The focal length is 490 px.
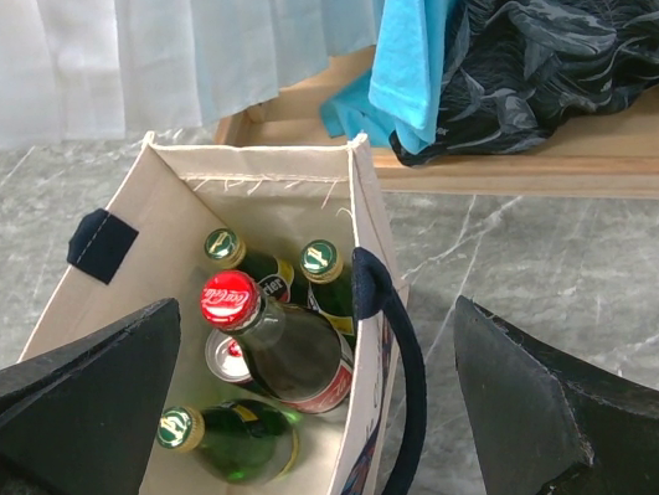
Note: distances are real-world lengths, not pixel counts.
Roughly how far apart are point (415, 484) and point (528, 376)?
0.38 m

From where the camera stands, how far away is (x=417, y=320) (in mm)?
483

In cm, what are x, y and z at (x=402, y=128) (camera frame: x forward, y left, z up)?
(38.2, -5.7, 9.3)

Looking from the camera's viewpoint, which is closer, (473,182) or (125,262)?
(125,262)

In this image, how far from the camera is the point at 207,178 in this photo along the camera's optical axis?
1.041 feet

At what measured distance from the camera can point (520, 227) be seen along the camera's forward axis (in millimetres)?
500

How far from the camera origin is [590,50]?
0.33m

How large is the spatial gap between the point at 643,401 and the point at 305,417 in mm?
422

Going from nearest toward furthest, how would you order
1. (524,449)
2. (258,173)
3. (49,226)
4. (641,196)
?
(524,449), (258,173), (641,196), (49,226)

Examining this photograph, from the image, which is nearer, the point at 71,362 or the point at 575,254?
the point at 71,362

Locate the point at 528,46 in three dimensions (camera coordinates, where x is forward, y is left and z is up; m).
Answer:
(0.350, -0.143, 0.145)

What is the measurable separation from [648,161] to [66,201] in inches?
27.02

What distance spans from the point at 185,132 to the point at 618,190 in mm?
526

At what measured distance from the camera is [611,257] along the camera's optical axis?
467mm

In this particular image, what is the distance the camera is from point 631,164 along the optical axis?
17.71 inches

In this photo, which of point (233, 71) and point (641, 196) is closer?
point (233, 71)

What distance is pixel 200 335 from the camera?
15.32 inches

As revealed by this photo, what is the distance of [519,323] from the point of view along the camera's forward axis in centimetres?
46.1

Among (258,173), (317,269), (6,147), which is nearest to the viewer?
(258,173)

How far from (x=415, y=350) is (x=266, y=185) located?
0.14 meters

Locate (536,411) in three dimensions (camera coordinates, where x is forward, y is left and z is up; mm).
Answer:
(86, -37, -29)

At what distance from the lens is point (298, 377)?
0.28 m

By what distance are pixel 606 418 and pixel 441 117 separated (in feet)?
1.20
